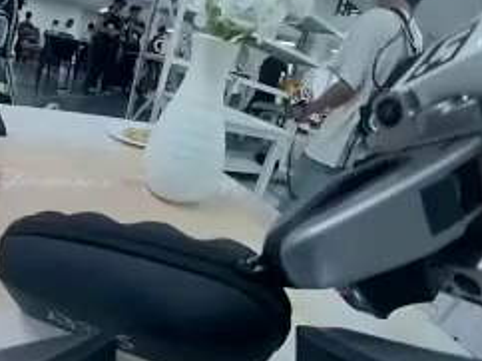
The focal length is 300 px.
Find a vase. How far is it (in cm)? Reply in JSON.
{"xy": [192, 142], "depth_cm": 34.4}
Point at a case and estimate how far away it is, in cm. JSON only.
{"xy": [140, 292], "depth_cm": 10.4}
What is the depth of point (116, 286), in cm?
10.5
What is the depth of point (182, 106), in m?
0.347
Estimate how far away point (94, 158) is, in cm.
44.3
